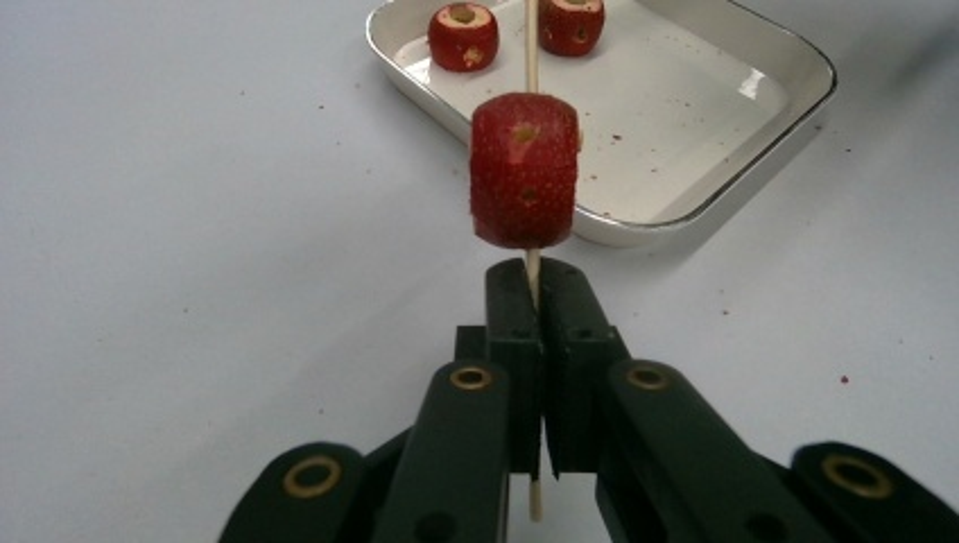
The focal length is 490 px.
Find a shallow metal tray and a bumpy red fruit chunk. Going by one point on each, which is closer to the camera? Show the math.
Shallow metal tray: pixel (700, 87), depth ≈ 20.9 cm
Bumpy red fruit chunk: pixel (523, 143), depth ≈ 7.4 cm
Compare the depths: 7.4 < 20.9
Answer: bumpy red fruit chunk
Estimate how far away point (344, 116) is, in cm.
18.8
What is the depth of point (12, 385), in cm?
12.4
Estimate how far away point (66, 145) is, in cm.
17.0
